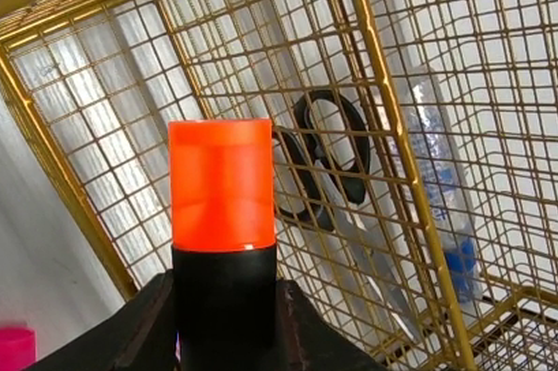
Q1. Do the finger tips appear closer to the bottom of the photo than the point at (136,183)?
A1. yes

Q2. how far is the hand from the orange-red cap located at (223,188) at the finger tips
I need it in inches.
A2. 1.2

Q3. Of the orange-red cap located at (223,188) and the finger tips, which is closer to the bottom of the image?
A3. the finger tips

